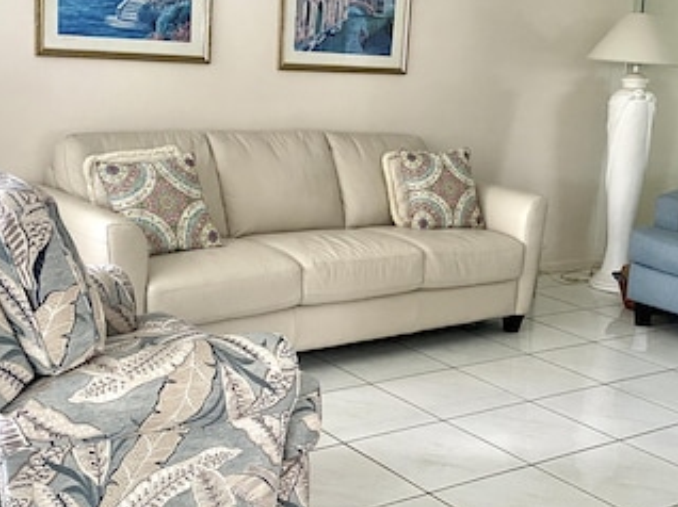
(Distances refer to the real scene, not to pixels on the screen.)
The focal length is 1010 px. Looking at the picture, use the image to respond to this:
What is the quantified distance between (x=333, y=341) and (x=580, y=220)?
256 centimetres

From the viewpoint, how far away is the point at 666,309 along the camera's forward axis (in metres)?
4.72

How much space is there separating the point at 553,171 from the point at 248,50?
2.12 meters

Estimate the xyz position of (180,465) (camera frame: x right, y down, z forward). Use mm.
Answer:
(-340, 456, 2211)

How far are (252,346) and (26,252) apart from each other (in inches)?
22.5

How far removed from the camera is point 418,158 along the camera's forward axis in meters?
4.65

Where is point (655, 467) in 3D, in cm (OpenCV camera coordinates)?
(101, 68, 318)

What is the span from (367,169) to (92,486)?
2.76 m

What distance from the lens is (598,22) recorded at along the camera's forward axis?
19.1ft

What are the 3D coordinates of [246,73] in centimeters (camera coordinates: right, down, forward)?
(-42, -82, 461)

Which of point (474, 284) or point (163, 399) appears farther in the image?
point (474, 284)

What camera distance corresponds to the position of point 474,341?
14.8 ft

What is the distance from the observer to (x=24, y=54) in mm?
4027

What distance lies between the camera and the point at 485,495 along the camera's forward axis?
2.93m

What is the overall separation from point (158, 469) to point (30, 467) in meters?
0.26

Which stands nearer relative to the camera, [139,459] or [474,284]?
[139,459]

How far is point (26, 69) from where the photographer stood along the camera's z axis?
13.3ft

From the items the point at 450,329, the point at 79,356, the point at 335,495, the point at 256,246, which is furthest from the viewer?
the point at 450,329

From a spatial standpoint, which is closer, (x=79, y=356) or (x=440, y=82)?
(x=79, y=356)

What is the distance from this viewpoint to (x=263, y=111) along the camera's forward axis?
470 cm

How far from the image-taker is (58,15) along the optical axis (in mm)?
4064

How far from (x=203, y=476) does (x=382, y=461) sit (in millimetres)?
991

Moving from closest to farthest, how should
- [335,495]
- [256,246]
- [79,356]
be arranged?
1. [79,356]
2. [335,495]
3. [256,246]
